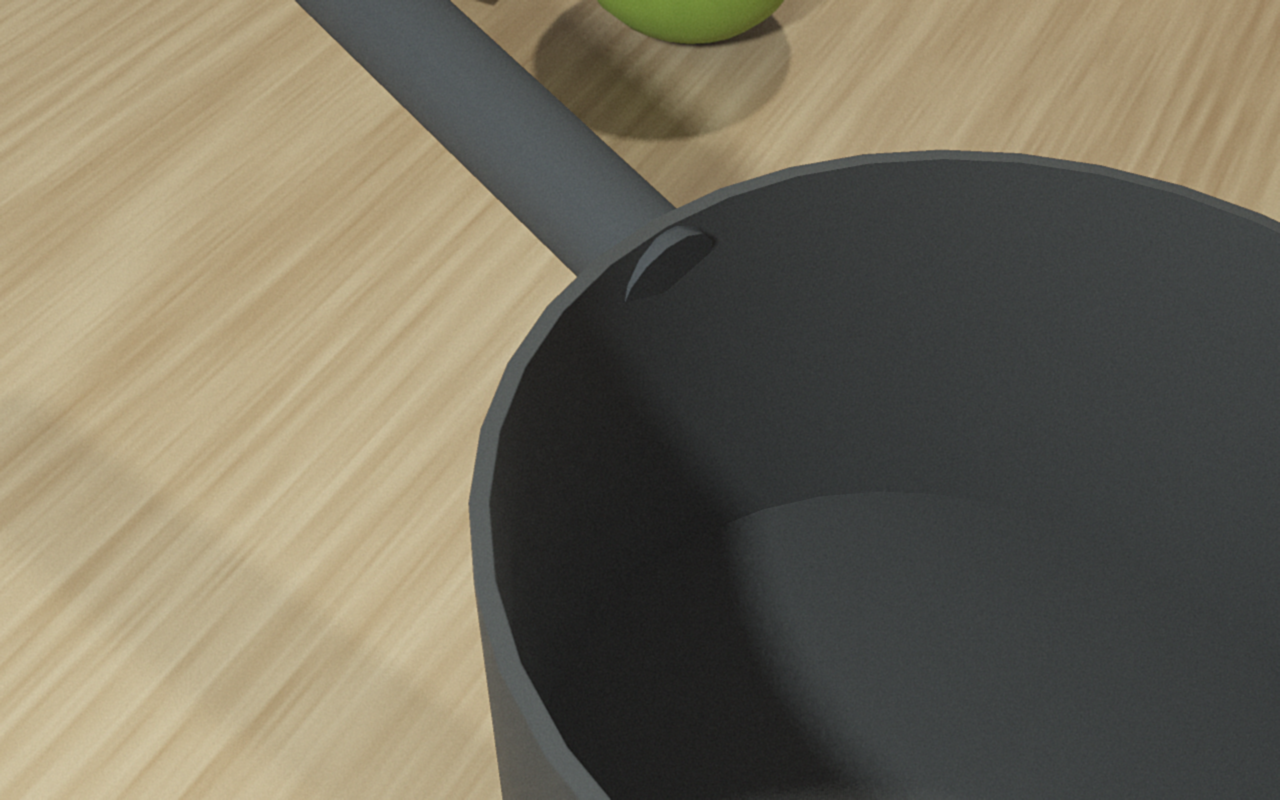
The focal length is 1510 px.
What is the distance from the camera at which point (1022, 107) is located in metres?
0.459

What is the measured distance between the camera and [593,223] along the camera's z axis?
268 mm

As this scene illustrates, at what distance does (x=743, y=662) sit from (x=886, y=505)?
5.5 cm

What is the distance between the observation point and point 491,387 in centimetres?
37.0

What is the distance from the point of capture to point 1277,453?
0.291m

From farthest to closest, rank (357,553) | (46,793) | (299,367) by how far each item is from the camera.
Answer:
(299,367), (357,553), (46,793)

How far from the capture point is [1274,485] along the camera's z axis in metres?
0.294

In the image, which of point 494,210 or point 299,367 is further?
point 494,210

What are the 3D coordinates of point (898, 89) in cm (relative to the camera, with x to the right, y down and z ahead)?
(7.9, -9.5, 46.5)

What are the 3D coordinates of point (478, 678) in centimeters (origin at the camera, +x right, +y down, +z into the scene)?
(-3.3, 5.7, 31.1)

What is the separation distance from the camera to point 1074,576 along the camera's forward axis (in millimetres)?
328

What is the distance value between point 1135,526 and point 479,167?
0.160 m

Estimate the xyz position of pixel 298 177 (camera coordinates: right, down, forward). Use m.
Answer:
(-0.096, -0.063, 0.427)

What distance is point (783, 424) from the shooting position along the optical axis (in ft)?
1.056

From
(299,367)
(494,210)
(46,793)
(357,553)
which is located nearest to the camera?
(46,793)

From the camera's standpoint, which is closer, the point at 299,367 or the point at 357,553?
the point at 357,553

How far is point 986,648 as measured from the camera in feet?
1.032

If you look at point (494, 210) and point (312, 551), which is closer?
point (312, 551)

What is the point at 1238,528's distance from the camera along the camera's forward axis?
12.06 inches

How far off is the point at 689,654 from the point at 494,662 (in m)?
0.113

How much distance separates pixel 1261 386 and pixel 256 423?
0.727 feet

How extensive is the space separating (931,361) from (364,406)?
0.137 m

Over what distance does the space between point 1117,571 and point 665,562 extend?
0.323 feet
